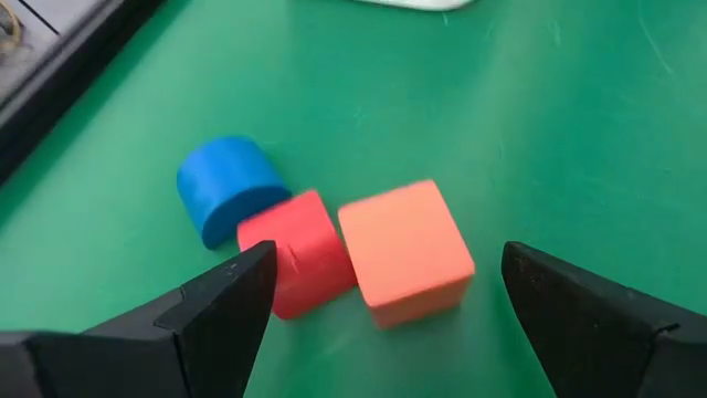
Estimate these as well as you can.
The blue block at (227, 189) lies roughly 5.9 centimetres from the fingertips.
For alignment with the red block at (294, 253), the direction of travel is left.
